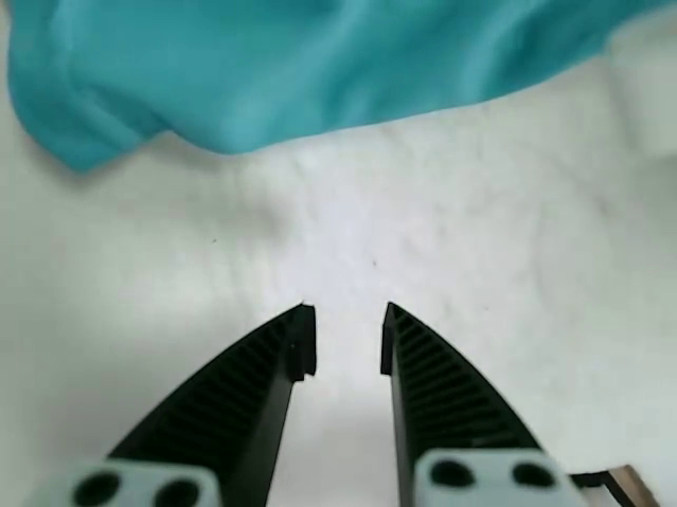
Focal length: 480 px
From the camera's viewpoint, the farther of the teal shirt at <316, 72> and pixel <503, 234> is pixel <503, 234>.
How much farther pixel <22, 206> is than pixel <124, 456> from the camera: 3.0 inches.
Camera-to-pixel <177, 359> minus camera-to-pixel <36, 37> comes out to 2.6 inches.
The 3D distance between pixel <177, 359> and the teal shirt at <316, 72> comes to 4.6 inches.
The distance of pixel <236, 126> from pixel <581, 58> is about 3.8 inches.
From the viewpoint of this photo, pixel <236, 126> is 4.9 inches away.
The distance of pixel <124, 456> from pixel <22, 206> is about 4.4 inches.
